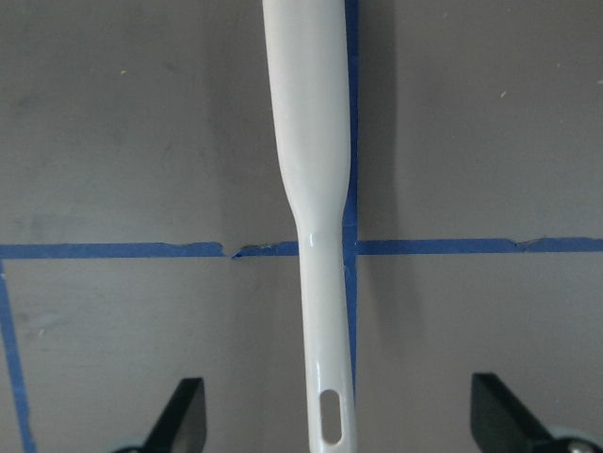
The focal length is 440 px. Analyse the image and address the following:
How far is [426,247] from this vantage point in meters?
0.286

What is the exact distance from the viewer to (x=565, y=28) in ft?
0.834

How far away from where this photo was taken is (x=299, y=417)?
12.46 inches

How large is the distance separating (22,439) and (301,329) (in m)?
0.227

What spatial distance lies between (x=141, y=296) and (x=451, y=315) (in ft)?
0.690

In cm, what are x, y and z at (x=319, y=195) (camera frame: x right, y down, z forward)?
(0.9, -1.7, 22.5)

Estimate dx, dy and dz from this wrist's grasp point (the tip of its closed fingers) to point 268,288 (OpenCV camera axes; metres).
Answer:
(-0.035, -0.017, 0.133)

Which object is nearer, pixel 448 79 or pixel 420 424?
pixel 448 79

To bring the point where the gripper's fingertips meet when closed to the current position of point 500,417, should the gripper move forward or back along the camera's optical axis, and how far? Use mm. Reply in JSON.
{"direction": "back", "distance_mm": 37}

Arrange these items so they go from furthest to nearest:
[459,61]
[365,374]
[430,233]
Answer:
[365,374], [430,233], [459,61]

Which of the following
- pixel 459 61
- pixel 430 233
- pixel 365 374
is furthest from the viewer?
pixel 365 374

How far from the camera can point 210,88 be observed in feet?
0.868

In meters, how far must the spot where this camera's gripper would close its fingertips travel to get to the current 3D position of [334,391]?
0.087

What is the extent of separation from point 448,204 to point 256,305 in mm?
143

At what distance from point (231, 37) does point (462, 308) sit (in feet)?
0.744

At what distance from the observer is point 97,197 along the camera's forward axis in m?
0.281

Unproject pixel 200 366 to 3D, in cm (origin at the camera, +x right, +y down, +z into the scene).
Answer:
(-7.2, 9.7, 30.7)

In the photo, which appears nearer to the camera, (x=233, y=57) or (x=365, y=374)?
(x=233, y=57)

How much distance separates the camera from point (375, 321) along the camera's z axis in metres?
0.298

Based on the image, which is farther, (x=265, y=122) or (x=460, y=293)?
(x=460, y=293)

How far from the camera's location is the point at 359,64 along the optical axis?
10.24 inches

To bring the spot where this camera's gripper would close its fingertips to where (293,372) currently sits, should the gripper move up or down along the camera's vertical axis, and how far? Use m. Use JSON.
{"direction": "down", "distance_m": 0.044}

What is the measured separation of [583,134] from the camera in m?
0.268

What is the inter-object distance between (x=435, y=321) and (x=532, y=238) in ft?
0.272

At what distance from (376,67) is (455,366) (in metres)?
0.207

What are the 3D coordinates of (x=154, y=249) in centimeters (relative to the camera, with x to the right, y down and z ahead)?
(-9.8, 1.4, 28.8)

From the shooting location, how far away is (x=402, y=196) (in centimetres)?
27.8
